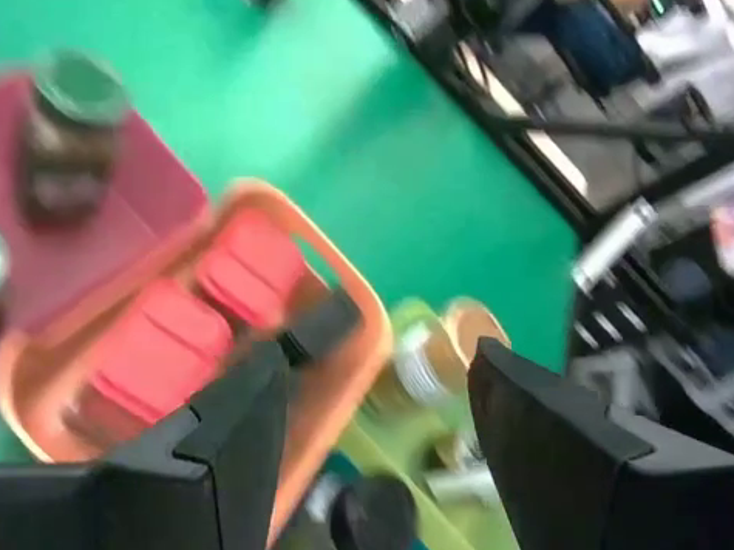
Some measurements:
1. What depth does the camera see the point at (529, 336) at?
0.59 metres.
2. What depth does the camera see the point at (589, 88) at?
2.61 metres.
3. What depth does the camera see the point at (581, 67) at?
2.55 metres.
4. What depth does the camera see the point at (555, 39) at?
2.51 metres.
